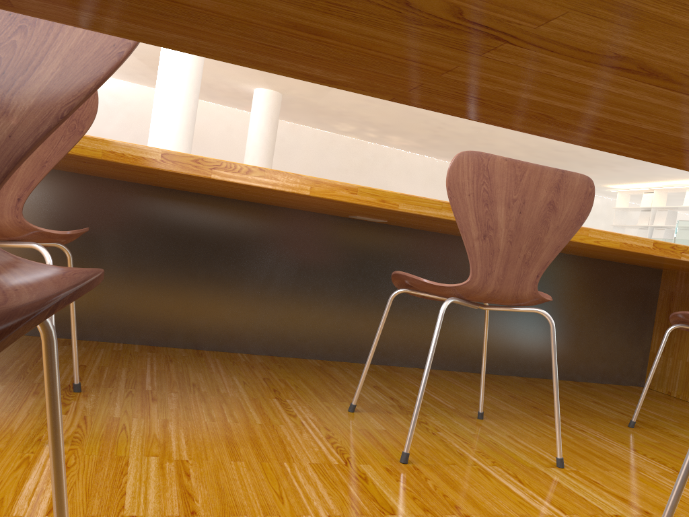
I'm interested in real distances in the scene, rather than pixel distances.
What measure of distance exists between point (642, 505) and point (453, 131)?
343 inches

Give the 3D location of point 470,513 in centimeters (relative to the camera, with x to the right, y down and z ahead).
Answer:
(23, 46, 108)

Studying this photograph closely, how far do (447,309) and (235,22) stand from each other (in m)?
2.20

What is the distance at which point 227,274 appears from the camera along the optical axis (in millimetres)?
2167

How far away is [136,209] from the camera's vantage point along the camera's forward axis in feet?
6.75

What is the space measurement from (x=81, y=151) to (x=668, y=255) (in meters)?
1.70

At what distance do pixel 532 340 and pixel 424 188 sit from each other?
30.1 ft

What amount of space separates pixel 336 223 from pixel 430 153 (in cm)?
927

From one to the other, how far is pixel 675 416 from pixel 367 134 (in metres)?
8.86

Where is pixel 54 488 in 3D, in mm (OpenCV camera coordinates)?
(-258, 204, 529)

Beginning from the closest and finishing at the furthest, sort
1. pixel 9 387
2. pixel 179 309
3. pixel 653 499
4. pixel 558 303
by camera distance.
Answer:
pixel 653 499, pixel 9 387, pixel 179 309, pixel 558 303

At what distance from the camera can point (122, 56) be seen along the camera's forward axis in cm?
52

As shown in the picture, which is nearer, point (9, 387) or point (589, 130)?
point (589, 130)

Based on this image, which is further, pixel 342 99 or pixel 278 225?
pixel 342 99

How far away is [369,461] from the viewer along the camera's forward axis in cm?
127

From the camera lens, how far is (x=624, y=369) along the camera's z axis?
9.03 ft

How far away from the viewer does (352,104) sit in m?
8.99

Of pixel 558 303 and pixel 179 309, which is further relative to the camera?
pixel 558 303

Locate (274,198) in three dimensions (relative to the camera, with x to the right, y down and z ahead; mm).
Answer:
(-208, -180, 1781)

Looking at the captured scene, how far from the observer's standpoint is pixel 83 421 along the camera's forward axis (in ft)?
4.11

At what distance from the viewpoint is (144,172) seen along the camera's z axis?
1534mm

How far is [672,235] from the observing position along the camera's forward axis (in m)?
10.4

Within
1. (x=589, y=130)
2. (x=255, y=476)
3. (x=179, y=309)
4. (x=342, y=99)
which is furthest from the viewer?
(x=342, y=99)
